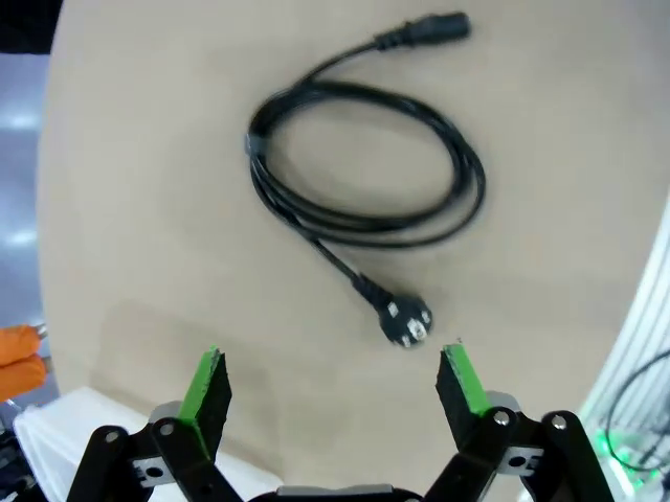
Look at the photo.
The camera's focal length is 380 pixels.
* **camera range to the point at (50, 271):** 14 in
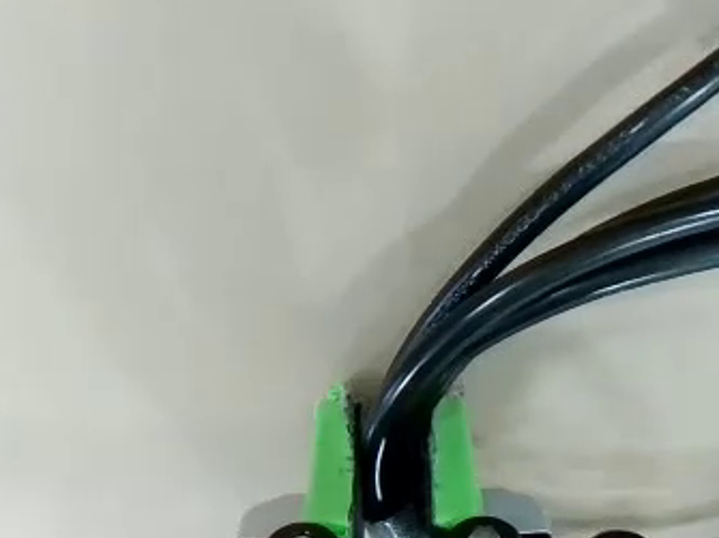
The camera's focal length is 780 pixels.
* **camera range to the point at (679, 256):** 5 in
